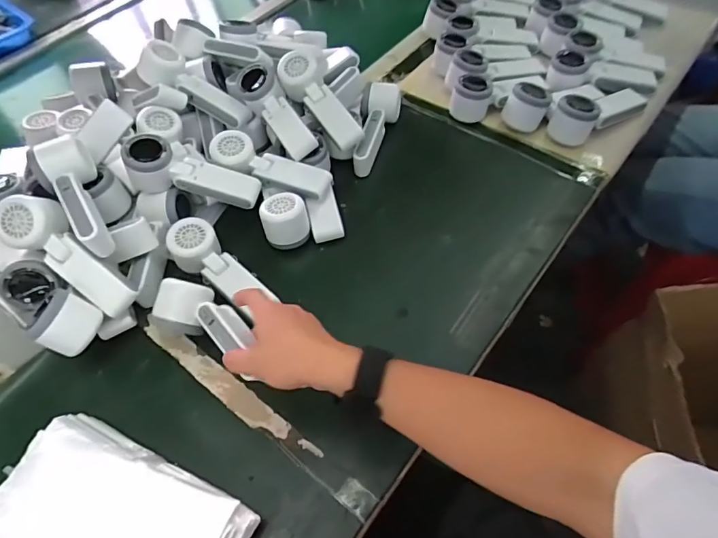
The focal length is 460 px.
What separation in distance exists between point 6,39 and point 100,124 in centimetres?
60.4

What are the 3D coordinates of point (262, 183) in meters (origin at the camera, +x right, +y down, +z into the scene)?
(-0.129, -0.114, 0.618)

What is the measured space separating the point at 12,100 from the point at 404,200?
3.007 ft

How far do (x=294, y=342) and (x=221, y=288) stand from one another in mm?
169

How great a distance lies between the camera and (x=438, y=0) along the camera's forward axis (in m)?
0.801

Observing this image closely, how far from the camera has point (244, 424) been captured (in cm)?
48.0

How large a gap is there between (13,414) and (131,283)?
186 millimetres

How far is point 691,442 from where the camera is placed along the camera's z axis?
0.584 metres

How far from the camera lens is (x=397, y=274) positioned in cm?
56.5

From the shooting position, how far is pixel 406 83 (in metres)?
0.791

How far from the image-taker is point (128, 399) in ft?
1.709

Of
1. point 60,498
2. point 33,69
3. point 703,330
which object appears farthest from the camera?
point 33,69

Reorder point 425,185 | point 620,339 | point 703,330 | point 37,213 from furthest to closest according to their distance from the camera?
point 620,339
point 703,330
point 425,185
point 37,213

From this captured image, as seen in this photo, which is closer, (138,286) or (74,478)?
(74,478)

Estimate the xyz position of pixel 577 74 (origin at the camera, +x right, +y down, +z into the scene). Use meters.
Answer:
(0.335, -0.299, 0.707)

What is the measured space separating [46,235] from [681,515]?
1.963 ft

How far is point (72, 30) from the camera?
3.320 feet

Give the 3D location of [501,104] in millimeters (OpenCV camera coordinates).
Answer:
(217, -250, 702)

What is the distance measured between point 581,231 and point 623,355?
1.085 ft

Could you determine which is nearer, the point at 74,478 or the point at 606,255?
the point at 74,478

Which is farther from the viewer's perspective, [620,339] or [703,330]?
[620,339]

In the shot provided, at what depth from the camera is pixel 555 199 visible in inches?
23.36

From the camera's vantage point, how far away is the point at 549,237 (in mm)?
583
